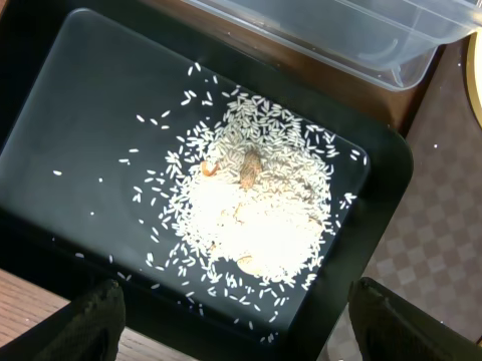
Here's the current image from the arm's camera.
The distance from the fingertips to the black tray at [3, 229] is 21.8 cm.
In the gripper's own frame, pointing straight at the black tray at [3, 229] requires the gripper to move down.
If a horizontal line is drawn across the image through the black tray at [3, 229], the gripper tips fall below it.
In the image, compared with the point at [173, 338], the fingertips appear higher.
